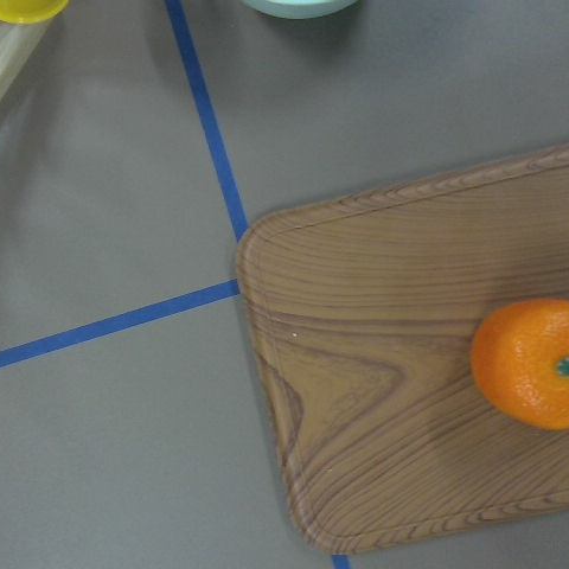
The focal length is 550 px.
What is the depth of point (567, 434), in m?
0.329
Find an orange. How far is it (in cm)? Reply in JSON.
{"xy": [543, 352], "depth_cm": 28.4}
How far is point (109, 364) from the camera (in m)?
0.354
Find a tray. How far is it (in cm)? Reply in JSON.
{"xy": [370, 287], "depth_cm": 33.6}
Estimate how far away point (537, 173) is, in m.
0.335
